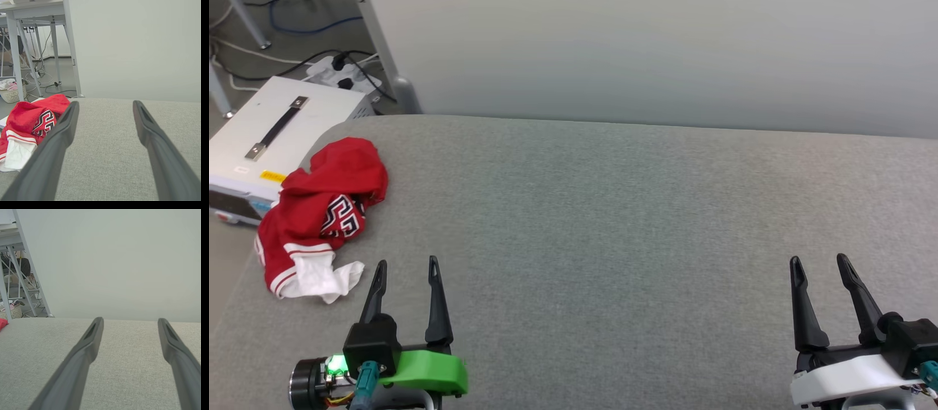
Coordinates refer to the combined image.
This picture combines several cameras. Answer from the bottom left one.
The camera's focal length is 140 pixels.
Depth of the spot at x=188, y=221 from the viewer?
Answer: approx. 17 inches
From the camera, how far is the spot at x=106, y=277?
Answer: approx. 26 inches
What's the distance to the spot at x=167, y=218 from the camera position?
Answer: approx. 18 inches
